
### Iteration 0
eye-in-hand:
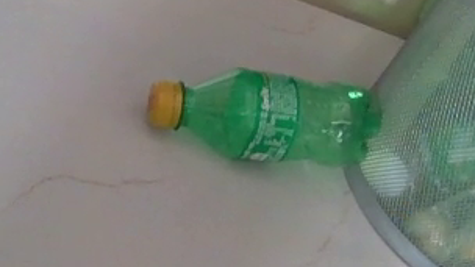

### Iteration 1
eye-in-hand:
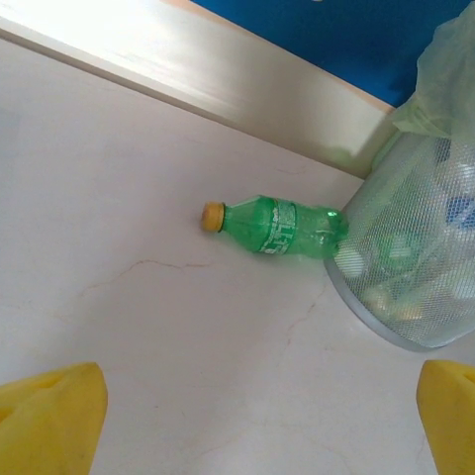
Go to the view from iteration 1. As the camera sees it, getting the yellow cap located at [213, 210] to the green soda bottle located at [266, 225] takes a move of 0.055 metres right, 0.015 metres down and 0.002 metres back.
